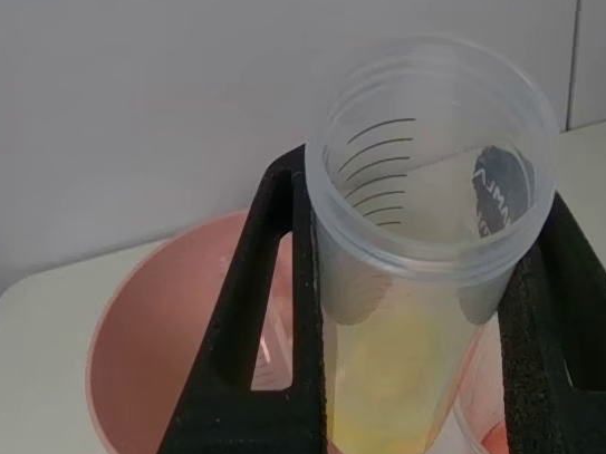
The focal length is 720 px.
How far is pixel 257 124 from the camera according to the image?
1.370 feet

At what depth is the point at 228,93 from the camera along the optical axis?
397 millimetres

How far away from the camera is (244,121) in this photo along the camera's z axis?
415 millimetres

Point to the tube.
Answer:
(401,355)

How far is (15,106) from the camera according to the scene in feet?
1.25

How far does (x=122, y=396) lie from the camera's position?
1.127 feet

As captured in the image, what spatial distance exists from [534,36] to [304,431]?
0.37 m

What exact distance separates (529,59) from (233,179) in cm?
19.2

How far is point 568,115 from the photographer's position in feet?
1.49

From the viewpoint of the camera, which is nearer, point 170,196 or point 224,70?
point 224,70

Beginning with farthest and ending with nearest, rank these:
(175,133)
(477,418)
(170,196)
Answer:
(170,196) → (175,133) → (477,418)

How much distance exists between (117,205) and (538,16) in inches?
10.71

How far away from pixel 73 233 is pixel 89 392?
16.0 centimetres

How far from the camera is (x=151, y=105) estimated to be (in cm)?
39.6

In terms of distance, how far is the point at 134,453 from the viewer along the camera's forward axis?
31.9cm

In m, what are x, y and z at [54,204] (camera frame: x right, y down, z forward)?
(-0.149, -0.014, 0.438)

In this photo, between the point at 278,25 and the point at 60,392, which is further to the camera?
the point at 60,392

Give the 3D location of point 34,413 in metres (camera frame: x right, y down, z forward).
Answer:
(-0.151, 0.105, 0.417)
